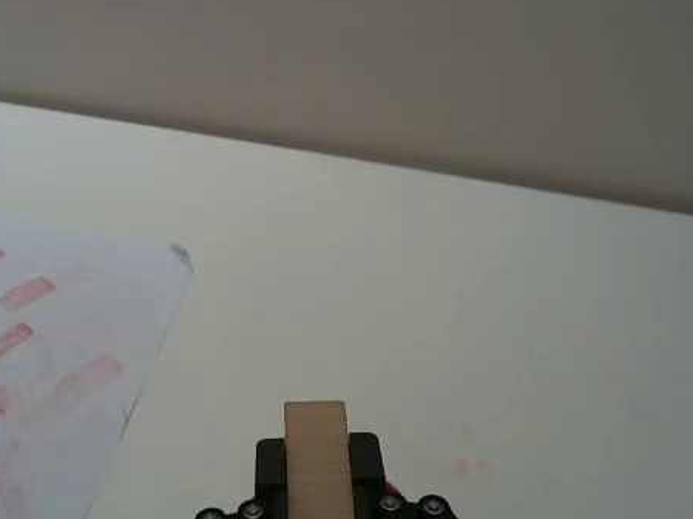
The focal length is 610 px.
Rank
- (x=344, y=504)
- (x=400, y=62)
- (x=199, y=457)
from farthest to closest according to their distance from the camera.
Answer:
(x=400, y=62), (x=199, y=457), (x=344, y=504)

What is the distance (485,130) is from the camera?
33.7cm

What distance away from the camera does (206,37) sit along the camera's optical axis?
30.5 centimetres

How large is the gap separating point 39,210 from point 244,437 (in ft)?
0.496

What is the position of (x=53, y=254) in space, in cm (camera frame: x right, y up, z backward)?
(-13.4, 0.3, -26.8)

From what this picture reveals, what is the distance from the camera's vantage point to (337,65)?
31.3 centimetres

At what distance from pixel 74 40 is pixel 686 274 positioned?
0.333 m

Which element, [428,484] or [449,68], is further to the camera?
[449,68]

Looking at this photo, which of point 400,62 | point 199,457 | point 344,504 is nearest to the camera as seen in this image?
point 344,504

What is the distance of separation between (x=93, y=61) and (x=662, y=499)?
1.110ft

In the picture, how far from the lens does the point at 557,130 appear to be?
33.3 cm

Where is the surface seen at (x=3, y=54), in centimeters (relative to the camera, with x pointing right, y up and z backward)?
(-18.7, 11.2, -32.4)

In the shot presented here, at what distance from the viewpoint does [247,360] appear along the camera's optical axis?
0.250 m

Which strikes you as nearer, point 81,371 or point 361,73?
point 81,371

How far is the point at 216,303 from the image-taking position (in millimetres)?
265

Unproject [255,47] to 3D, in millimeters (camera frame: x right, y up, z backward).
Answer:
(-46, 106, -307)

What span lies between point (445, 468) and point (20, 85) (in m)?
0.305

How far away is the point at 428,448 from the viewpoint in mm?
240

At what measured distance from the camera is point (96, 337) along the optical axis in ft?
0.808

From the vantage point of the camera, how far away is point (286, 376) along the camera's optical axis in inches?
9.80

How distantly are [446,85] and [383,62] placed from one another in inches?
1.37

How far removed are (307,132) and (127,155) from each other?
0.100m

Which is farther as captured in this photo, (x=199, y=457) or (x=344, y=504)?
(x=199, y=457)
